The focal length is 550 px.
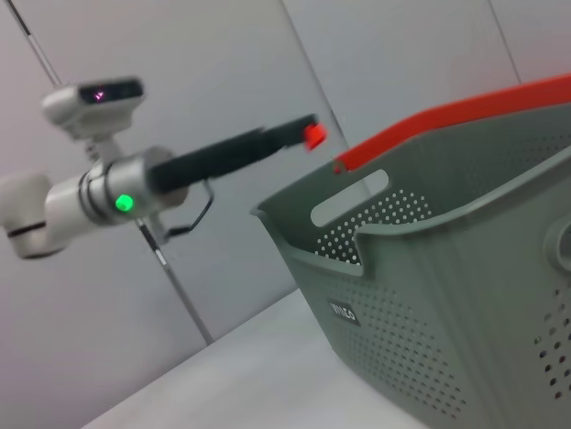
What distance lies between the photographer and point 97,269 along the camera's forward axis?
83.0 centimetres

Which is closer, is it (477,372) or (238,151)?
(477,372)

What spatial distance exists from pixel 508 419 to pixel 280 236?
10.70 inches

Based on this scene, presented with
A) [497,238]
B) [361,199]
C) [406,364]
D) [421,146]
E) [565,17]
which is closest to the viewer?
[497,238]

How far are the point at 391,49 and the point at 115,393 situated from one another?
0.65 metres

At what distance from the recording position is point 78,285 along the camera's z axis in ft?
2.70

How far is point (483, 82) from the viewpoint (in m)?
0.64

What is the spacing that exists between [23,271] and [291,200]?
422 mm

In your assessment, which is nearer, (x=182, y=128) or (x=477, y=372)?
(x=477, y=372)

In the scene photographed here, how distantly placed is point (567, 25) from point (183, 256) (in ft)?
1.97

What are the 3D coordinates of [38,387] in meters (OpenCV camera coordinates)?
(-0.359, 0.252, 0.821)

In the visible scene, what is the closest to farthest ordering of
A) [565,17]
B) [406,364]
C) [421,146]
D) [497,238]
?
[497,238]
[406,364]
[565,17]
[421,146]

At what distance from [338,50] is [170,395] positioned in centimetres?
55.5

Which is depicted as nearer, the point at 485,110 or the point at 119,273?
the point at 485,110

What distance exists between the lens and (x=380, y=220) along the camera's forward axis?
0.68 m

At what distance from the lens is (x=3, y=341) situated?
0.80 metres

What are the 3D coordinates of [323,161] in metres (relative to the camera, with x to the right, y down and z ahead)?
(0.065, -0.090, 0.940)

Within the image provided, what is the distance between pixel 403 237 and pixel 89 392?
682mm

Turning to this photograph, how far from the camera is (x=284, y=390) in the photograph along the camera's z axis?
63.4 cm

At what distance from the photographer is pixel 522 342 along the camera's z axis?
33.5cm

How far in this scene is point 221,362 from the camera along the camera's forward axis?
2.598 feet

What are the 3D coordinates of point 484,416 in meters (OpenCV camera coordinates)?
(0.129, 0.132, 0.362)

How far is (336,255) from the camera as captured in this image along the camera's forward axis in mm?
662
